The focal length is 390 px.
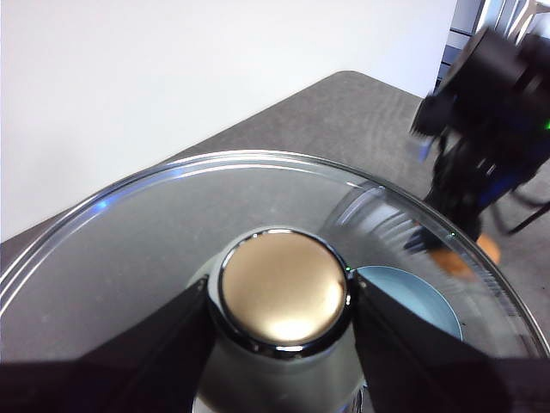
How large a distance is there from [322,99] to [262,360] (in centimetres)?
100.1

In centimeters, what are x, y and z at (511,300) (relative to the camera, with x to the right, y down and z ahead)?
(11.3, 4.6, 19.3)

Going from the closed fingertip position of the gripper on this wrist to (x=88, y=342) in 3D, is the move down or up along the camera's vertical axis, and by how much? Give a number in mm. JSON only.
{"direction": "down", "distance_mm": 139}

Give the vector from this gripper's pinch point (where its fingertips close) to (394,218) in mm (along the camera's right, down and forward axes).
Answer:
(70, -20, 108)

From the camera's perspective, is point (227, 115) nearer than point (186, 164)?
No

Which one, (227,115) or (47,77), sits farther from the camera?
(227,115)

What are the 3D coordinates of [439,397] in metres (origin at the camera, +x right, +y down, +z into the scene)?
(0.028, 0.034, 0.069)

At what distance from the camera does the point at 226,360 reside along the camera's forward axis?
0.111 metres

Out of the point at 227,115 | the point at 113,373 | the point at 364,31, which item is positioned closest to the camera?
the point at 113,373

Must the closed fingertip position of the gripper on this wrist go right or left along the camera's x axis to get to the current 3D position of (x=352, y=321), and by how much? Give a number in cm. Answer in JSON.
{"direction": "right", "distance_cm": 2.1}

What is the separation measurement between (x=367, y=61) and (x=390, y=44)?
0.117 m

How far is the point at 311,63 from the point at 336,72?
0.120 metres

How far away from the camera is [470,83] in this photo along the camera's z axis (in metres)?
0.333

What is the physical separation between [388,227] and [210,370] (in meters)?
0.161

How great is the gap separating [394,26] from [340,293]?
1.317 meters

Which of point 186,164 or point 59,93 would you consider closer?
point 186,164

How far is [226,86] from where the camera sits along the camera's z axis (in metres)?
0.884

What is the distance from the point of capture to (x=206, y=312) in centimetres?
11.1

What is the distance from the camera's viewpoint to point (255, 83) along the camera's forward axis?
94.4cm

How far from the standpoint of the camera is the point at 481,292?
0.206 meters

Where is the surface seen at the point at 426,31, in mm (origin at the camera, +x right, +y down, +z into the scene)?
(516, -625, 1395)

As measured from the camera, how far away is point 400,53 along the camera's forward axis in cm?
134.6

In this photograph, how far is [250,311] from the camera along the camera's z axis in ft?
0.331

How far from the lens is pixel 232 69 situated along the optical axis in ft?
2.854

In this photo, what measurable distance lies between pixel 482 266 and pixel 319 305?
5.67 inches

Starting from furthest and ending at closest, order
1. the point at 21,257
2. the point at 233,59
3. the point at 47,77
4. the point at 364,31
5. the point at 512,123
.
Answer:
1. the point at 364,31
2. the point at 233,59
3. the point at 47,77
4. the point at 512,123
5. the point at 21,257

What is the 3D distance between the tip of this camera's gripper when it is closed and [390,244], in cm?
13.3
